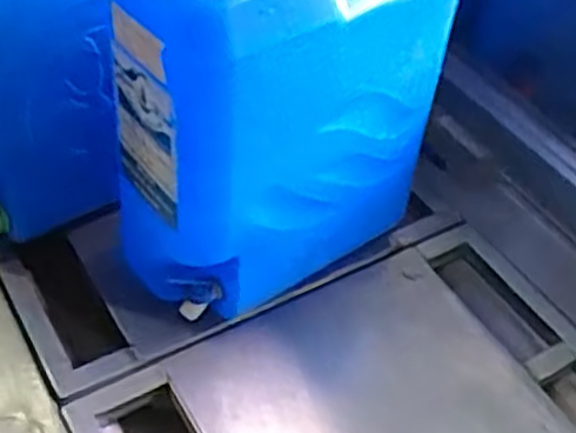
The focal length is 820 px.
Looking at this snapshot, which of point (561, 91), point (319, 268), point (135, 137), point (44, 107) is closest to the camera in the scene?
point (135, 137)

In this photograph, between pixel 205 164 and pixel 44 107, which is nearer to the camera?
pixel 205 164

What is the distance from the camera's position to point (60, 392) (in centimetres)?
83.1

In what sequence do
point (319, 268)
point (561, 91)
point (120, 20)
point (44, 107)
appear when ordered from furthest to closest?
point (561, 91), point (319, 268), point (44, 107), point (120, 20)

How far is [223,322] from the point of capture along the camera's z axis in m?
0.889

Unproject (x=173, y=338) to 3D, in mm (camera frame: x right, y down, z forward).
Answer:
(-122, 129, 874)

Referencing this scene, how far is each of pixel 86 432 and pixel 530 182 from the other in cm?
68.7

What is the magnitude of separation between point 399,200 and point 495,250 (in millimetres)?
142

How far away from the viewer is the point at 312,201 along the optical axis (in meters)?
0.799

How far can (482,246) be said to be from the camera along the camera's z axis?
1032 mm

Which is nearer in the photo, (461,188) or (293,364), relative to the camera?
(293,364)

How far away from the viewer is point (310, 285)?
3.056 ft

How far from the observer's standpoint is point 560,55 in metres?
1.066

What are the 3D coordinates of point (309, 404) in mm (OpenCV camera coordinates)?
(23, 194, 855)

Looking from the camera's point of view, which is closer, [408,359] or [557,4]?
[408,359]

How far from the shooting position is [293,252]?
85.4 centimetres

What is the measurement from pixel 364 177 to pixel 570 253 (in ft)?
1.415

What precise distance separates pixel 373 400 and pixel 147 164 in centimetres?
34.3

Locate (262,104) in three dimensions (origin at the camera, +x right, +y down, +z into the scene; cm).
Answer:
(-2.1, -9.2, 66.6)

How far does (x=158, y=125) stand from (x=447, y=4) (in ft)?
0.993

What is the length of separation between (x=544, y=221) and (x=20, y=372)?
70.3 cm

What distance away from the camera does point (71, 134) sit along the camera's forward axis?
2.836ft

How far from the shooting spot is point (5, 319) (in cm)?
91.3
